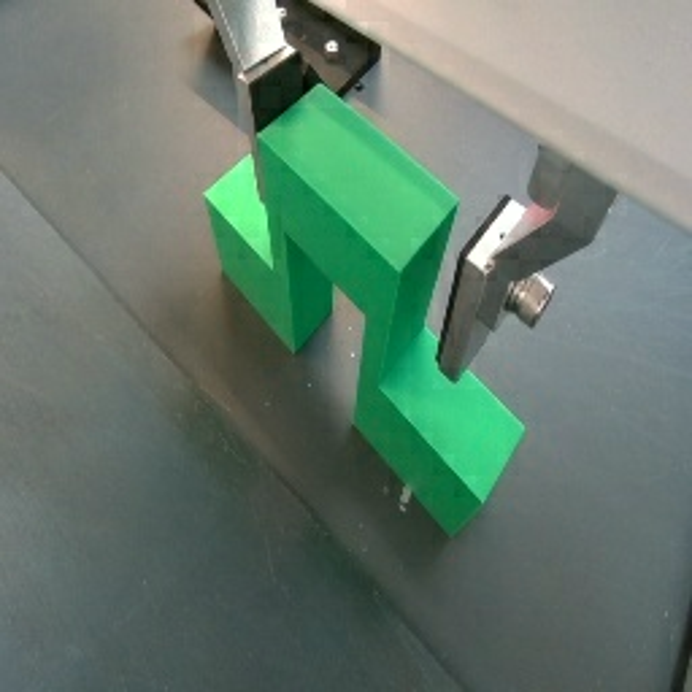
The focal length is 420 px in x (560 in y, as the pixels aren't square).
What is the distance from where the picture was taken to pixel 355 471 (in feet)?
0.654

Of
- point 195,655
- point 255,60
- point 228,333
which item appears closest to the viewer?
point 195,655

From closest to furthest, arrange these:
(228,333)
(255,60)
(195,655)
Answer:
(195,655), (255,60), (228,333)

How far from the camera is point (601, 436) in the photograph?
8.25 inches

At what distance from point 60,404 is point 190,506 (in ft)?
0.182

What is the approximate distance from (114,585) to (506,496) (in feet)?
0.533

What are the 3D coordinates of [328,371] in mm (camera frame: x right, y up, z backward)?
(-5, -10, -219)

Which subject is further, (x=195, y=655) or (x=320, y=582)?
(x=320, y=582)

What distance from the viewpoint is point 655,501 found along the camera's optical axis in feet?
0.650

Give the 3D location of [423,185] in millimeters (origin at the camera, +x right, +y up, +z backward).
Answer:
(25, 36, -124)

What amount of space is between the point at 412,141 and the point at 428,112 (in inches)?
1.09

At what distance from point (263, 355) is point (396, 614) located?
112 mm

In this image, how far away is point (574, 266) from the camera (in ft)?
0.823

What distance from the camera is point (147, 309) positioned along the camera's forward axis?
230 mm

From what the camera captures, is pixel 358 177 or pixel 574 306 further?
pixel 574 306

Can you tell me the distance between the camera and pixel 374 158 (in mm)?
129

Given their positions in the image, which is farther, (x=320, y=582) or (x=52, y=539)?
(x=320, y=582)

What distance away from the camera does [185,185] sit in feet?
0.874

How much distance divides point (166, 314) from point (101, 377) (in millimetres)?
61

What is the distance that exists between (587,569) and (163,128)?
0.312 m

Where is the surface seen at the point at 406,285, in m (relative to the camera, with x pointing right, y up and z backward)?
(0.020, 0.013, -0.124)

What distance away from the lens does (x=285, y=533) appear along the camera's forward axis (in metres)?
0.163

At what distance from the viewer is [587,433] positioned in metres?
0.210
